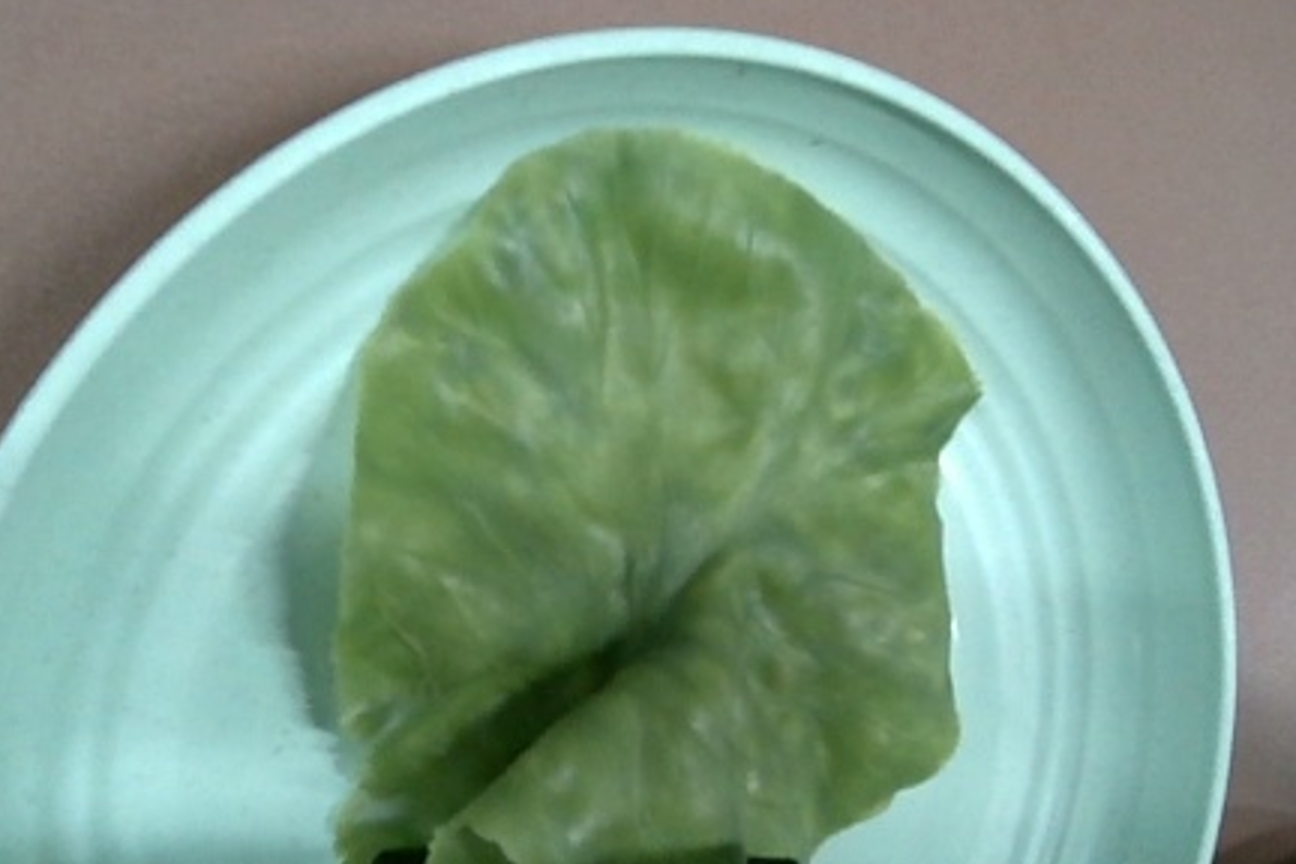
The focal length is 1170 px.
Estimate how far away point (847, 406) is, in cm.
16.1
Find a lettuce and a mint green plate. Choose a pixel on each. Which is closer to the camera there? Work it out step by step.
Lettuce: pixel (643, 586), depth ≈ 15.4 cm
Mint green plate: pixel (97, 685), depth ≈ 12.8 cm
Depths: 12.8 < 15.4
Answer: mint green plate
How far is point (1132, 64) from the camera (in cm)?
21.1
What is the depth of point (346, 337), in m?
0.138
